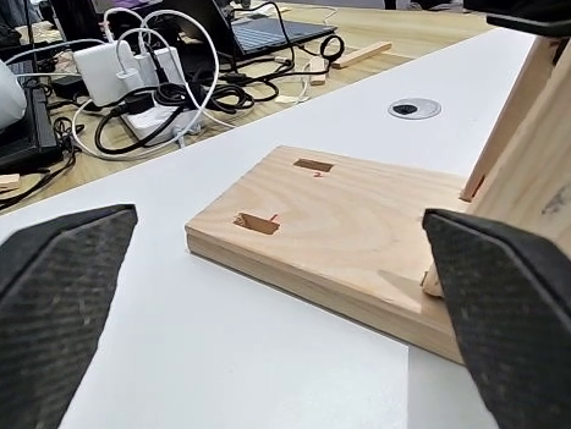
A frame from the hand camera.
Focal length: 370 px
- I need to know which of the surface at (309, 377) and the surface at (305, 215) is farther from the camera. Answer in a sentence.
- Comparing the surface at (305, 215) and the surface at (309, 377), the more distant object is the surface at (305, 215).
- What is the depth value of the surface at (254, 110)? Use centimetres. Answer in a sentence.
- The surface at (254, 110) is at a depth of 52 centimeters.
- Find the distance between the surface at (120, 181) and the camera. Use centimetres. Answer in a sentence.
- The depth of the surface at (120, 181) is 39 centimeters.
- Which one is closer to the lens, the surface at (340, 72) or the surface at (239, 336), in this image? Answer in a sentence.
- Comparing how far the surface at (340, 72) and the surface at (239, 336) are from the camera, the nearer is the surface at (239, 336).
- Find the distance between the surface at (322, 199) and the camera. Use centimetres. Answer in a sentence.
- The surface at (322, 199) lies at roughly 27 centimeters from the camera.
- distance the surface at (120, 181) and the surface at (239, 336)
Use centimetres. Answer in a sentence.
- Going straight from the surface at (120, 181) to the surface at (239, 336) covers 24 centimeters.
